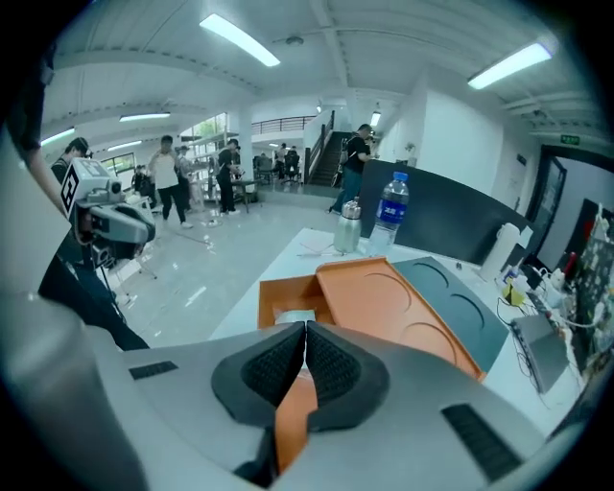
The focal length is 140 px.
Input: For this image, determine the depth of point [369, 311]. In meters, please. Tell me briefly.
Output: Its depth is about 0.168 m.
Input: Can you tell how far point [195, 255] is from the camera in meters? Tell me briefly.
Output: 1.539 m or so.
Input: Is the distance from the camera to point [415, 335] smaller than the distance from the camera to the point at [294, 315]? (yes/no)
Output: yes
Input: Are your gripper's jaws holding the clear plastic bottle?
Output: No, they aren't.
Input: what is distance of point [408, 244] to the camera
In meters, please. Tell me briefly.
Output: It's 0.411 m away.
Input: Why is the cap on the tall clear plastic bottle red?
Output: It isn't red; the cap is blue.
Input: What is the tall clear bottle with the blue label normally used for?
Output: Holding drinking water
